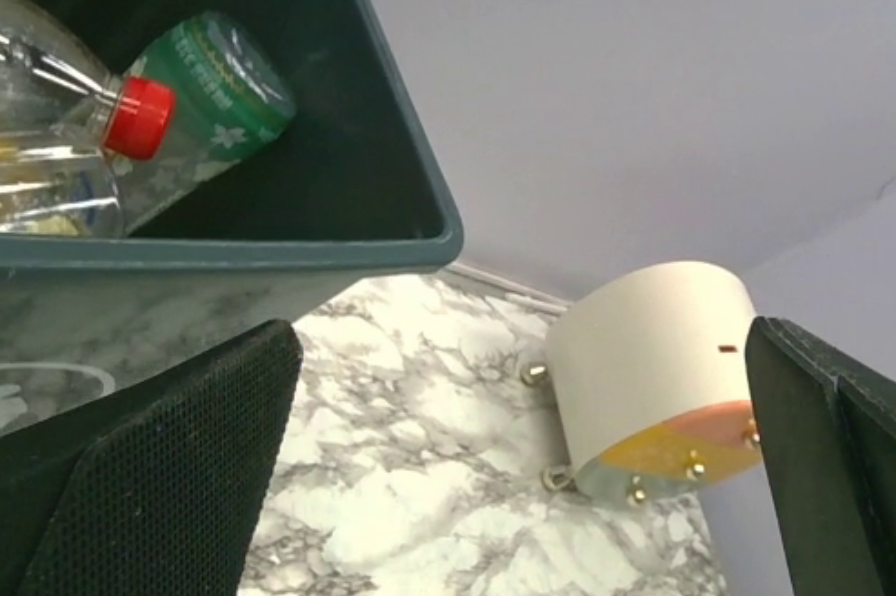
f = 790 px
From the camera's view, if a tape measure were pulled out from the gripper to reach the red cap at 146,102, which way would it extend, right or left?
left

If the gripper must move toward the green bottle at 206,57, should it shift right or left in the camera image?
left

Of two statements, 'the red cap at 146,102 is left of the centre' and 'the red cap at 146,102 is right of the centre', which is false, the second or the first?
the second

